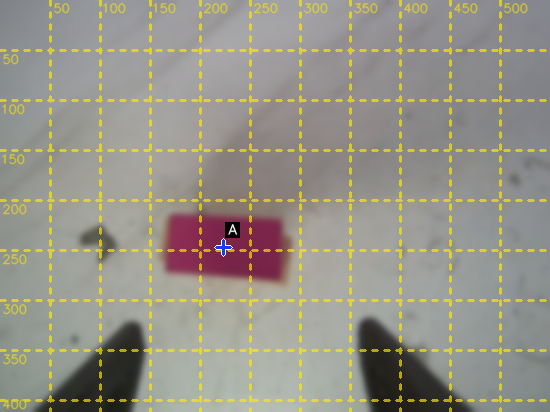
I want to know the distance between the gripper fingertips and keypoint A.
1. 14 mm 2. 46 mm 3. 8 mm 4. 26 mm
2
